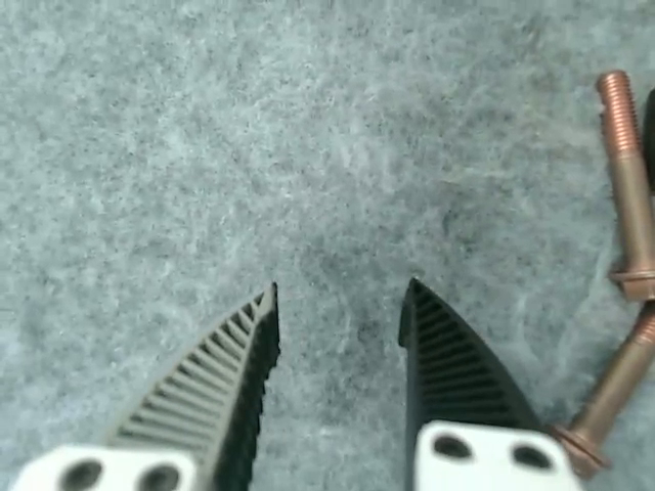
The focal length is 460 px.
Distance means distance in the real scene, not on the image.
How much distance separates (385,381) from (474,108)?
95 mm

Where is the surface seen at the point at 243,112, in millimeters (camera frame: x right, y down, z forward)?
(-28, -45, 155)

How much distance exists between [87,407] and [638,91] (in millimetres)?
212

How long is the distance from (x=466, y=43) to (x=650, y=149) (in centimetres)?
7.0

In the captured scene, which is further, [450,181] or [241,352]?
[450,181]

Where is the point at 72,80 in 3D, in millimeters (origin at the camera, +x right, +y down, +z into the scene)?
(-85, -56, 156)

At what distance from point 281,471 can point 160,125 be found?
0.393 feet

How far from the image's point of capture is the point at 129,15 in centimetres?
15.7

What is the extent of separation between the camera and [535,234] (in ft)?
0.505

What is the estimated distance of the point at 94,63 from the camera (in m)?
0.156

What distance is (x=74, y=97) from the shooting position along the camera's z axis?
155mm

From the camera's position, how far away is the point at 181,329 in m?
0.150

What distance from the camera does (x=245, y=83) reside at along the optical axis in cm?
15.5

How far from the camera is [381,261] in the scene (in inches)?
6.00

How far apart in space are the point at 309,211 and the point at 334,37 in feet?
0.196

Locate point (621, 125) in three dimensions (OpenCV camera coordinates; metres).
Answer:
(0.096, -0.040, 0.151)

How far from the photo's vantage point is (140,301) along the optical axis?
0.151 m

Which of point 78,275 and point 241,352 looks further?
point 78,275

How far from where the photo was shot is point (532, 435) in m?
0.078

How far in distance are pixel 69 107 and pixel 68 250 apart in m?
0.048
